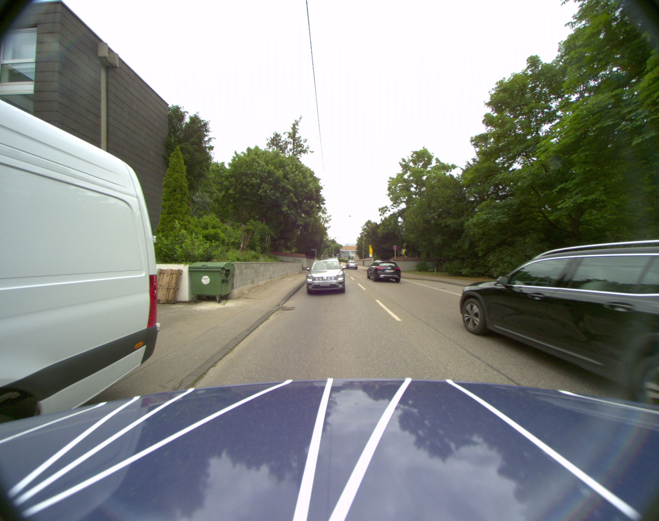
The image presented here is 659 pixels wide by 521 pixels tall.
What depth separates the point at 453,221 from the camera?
18810 millimetres

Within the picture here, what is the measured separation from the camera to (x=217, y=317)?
21.8 feet

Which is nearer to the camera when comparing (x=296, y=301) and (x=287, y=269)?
(x=296, y=301)

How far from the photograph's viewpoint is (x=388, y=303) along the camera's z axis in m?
8.49

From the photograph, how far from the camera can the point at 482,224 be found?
14.4m

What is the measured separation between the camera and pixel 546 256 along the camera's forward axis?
1565 centimetres

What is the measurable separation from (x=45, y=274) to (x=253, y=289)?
10.0 m

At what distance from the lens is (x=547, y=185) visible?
11.4 metres

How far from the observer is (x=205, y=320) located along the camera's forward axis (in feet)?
21.0

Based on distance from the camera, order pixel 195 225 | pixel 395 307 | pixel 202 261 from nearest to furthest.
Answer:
pixel 395 307, pixel 202 261, pixel 195 225

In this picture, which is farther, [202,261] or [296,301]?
[202,261]

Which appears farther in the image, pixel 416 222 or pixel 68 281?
pixel 416 222

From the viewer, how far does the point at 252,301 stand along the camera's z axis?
9402 mm

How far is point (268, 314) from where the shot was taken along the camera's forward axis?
24.1 feet

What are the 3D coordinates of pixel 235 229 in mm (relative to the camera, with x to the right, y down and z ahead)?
(-8716, -3062, 21041)

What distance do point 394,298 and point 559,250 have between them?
15.7m

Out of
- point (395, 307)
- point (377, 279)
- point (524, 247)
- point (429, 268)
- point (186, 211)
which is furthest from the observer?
point (429, 268)

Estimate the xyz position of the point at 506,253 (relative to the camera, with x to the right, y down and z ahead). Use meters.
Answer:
(12.11, -0.68, 15.98)

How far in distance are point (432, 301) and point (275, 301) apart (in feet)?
20.4

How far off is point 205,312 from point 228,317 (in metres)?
1.17

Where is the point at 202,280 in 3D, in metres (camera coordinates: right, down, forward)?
(-4.44, 0.62, 8.03)

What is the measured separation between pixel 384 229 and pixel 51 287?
33587 millimetres

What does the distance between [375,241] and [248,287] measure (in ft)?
88.8
